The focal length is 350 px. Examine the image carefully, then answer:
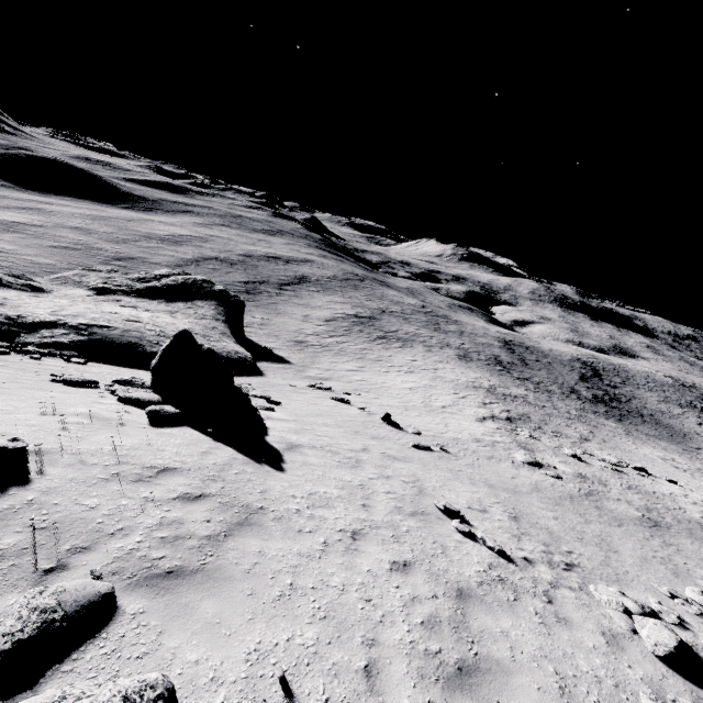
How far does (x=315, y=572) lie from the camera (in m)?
5.66

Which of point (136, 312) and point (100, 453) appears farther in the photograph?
point (136, 312)

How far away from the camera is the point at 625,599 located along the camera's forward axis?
790 centimetres

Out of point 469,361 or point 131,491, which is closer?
point 131,491

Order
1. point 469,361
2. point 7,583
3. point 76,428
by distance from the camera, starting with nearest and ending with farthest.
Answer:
point 7,583, point 76,428, point 469,361

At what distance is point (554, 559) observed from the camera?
356 inches

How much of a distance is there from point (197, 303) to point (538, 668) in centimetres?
3677

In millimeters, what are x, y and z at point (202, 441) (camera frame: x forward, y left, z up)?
(9297, 3937, -2368)

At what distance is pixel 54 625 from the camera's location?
3.56 m

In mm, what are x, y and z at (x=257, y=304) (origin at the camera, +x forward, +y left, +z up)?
(53656, 14336, 7126)

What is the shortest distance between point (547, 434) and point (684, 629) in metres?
21.5

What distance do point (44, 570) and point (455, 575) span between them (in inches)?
259

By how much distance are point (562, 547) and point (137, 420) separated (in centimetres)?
1234

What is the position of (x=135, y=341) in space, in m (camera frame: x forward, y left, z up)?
(21.55, 13.23, 0.64)

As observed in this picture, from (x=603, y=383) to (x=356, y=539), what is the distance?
72050 mm

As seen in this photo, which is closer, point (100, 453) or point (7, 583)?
point (7, 583)

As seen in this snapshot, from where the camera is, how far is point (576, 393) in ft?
173

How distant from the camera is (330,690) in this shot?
154 inches

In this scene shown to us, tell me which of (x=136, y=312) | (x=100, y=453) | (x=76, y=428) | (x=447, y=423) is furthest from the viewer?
(x=136, y=312)

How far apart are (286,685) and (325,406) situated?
15.9m

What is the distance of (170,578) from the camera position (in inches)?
185

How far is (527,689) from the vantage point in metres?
4.72

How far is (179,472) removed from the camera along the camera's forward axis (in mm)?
7324
